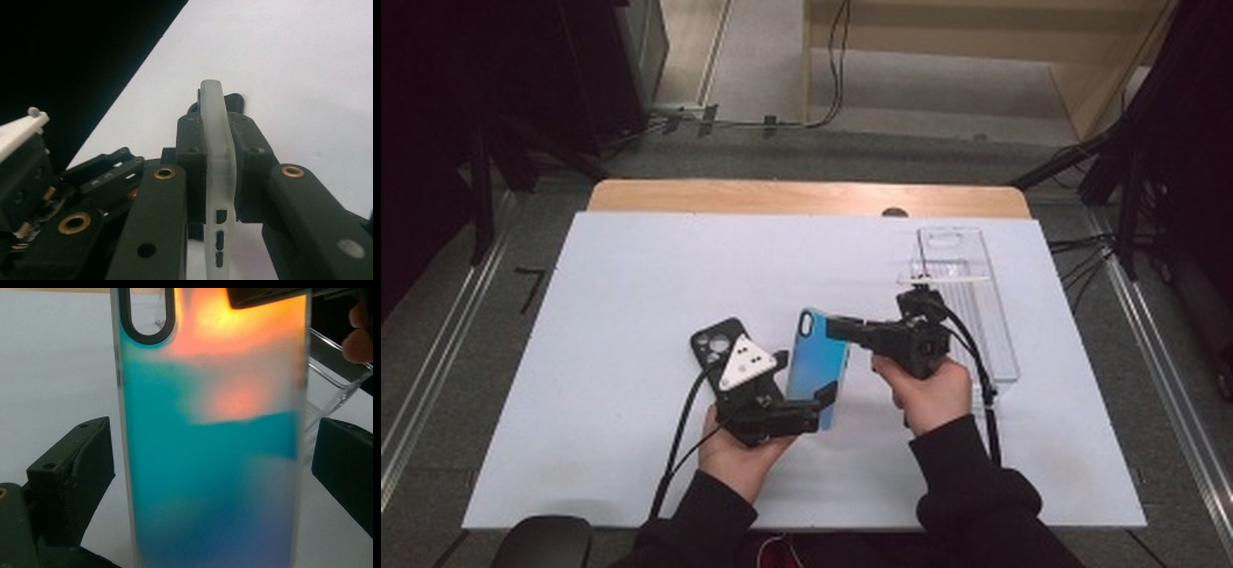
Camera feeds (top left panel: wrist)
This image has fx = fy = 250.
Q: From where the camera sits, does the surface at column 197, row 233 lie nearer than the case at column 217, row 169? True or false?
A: False.
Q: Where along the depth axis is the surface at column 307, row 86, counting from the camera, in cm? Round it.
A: 24 centimeters.
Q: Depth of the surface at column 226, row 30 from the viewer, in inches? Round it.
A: 15 inches.
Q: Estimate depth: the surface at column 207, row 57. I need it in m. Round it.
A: 0.38 meters.
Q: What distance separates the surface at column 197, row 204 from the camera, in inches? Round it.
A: 3 inches.
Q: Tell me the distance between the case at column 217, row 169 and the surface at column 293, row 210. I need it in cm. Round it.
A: 3 centimeters.
